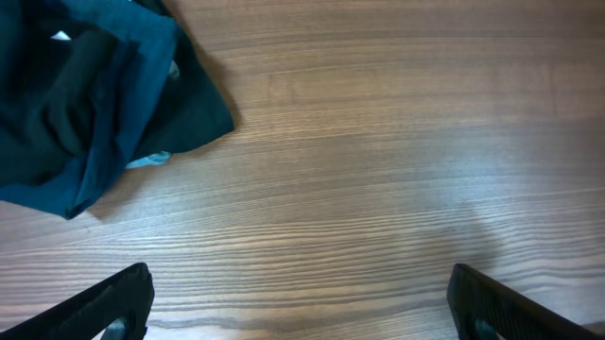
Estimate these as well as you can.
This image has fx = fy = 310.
[request] How far sideways must you move the gripper to be aligned with the black fabric @ (51, 67), in inches?
[reply] 9.2 left
[request] How far sideways must you move the gripper to be aligned with the dark fabric @ (192, 119), in inches?
[reply] 5.6 left
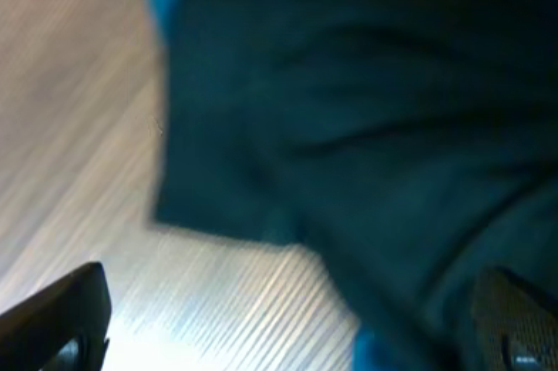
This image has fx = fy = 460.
[request] How far sideways must you move the gripper to be aligned with the black garment @ (443, 121), in inches?
[reply] 2.1 right
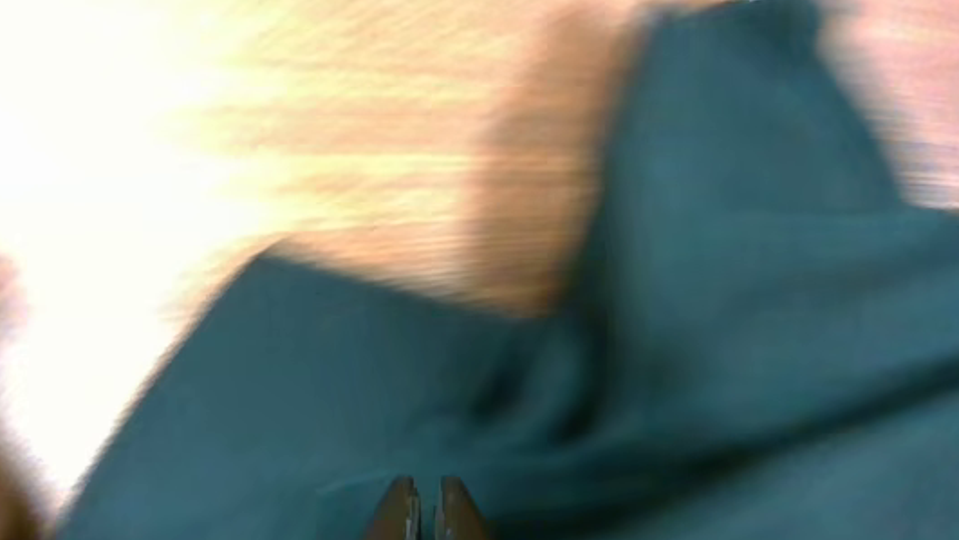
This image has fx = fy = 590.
[request] How far sideways must you move the gripper to be aligned with the dark fabric @ (723, 437), in inches?
[reply] 4.0 right
